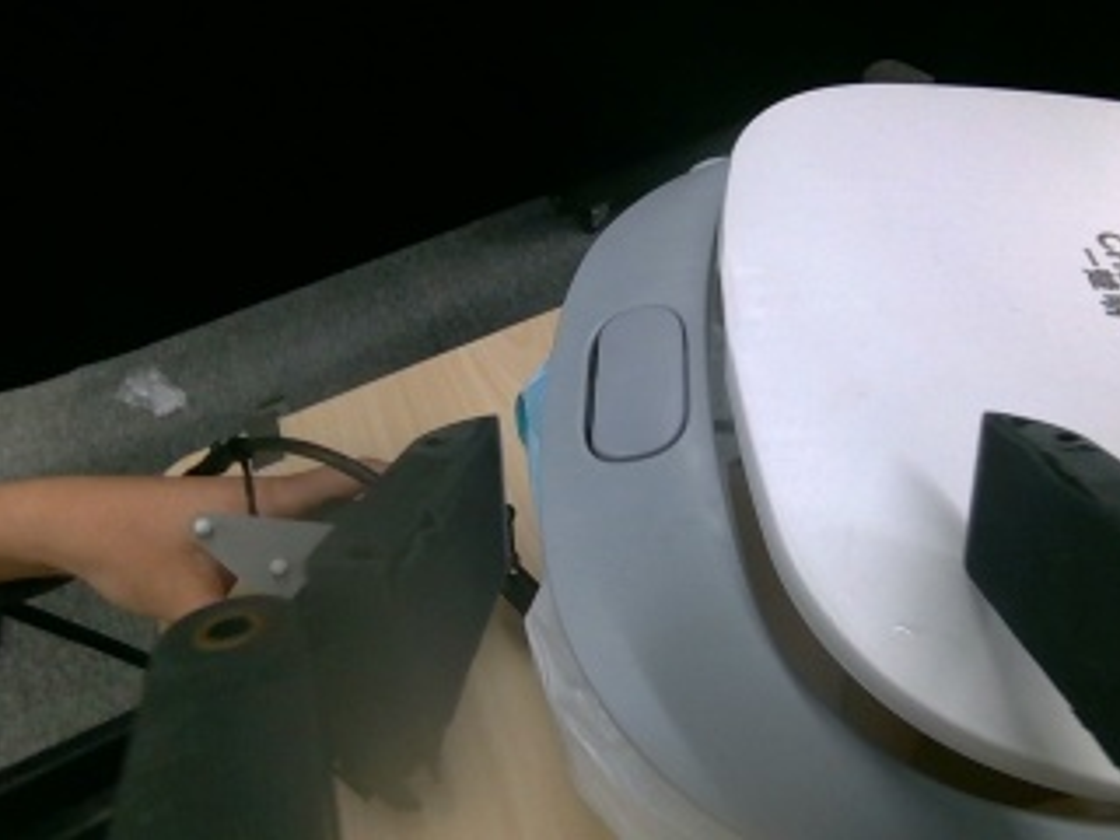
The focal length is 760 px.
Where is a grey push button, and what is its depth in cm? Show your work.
Pixel: (638, 358)
Opposite edges: (593, 383), (684, 383)
Apparent size = 684 - 593 = 91 px
Physical size: about 2.0 cm
Distance from the camera = focal length * physical size / apparent size = 760 * 2.0 / 91 = 16.7 cm
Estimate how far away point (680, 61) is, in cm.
148.7
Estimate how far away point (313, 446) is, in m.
0.34
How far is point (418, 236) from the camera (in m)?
1.56
